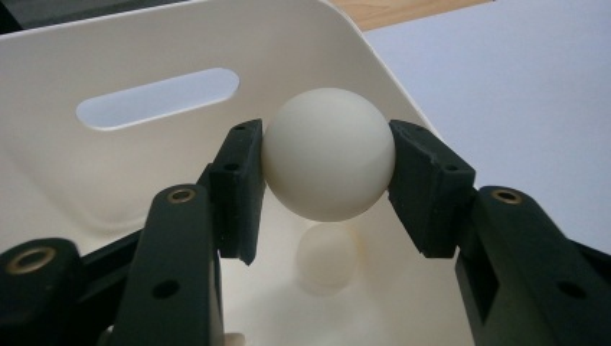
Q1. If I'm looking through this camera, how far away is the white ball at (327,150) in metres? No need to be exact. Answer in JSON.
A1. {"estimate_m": 0.10}

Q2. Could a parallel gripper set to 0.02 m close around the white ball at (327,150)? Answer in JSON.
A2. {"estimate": false}

